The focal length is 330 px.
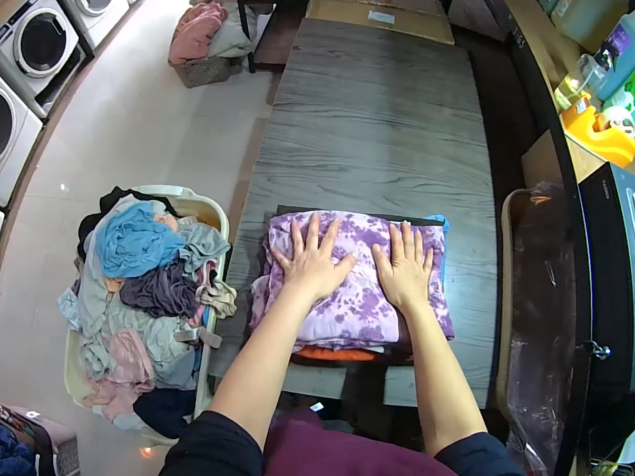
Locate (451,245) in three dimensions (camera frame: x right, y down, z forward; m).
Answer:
(0.298, 0.013, 0.676)

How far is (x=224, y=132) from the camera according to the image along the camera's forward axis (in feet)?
5.033

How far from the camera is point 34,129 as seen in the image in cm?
131.1

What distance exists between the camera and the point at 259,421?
0.304 m

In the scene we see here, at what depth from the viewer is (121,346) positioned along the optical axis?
1.744 ft

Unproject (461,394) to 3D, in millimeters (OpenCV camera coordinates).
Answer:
(185, 194, 345)

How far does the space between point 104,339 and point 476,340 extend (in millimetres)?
768

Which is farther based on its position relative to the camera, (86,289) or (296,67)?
(296,67)

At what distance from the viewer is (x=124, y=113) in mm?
1547

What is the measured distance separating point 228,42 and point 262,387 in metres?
1.570

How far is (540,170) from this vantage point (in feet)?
3.161

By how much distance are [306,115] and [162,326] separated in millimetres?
568

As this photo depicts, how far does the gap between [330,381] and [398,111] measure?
65.0 centimetres

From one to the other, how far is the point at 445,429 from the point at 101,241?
0.673 m

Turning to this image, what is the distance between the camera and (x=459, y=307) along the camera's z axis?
2.065 ft

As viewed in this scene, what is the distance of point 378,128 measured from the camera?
751 mm

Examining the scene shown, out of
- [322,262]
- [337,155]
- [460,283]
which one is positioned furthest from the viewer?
[337,155]

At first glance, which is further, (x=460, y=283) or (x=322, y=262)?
(x=460, y=283)

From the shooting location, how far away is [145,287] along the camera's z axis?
54.5 cm

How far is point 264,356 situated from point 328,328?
151mm

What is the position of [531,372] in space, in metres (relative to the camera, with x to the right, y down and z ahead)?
(0.500, 0.299, 0.581)

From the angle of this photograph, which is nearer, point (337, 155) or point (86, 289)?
point (86, 289)

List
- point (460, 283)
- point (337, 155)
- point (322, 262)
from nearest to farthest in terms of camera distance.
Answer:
point (322, 262)
point (460, 283)
point (337, 155)
